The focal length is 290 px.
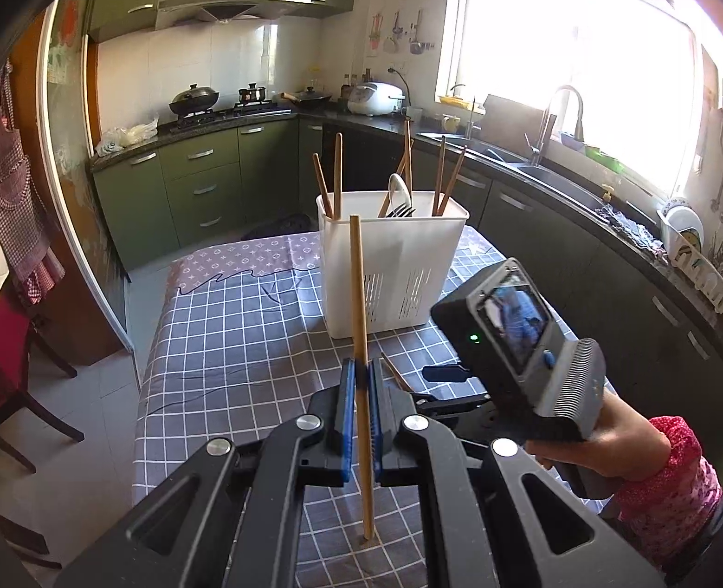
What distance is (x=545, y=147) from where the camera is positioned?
3.196 feet

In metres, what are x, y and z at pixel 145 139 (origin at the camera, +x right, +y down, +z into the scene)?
(-1.244, -0.900, 1.115)

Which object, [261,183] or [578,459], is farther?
[261,183]

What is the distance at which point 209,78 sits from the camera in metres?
1.345

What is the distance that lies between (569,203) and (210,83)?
2.179 meters

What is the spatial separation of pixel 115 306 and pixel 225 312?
1.195m

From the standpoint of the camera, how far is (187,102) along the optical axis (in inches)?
44.46

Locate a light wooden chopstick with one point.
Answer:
(360, 290)

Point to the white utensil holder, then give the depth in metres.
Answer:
(390,271), 0.282 metres

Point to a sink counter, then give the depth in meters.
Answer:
(548,169), 0.987 meters

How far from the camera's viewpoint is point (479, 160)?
2.678 ft

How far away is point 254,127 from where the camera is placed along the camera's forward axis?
1.378m

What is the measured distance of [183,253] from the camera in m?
1.554

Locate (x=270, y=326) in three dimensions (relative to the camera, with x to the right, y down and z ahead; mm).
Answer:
(-114, 40, 344)

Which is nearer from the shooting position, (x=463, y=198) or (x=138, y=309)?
(x=463, y=198)

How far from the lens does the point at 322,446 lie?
0.075m

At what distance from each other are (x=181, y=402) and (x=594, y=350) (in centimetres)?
38.5

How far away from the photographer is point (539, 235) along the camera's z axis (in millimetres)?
753

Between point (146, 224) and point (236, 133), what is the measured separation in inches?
28.96

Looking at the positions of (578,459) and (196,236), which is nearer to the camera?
(578,459)
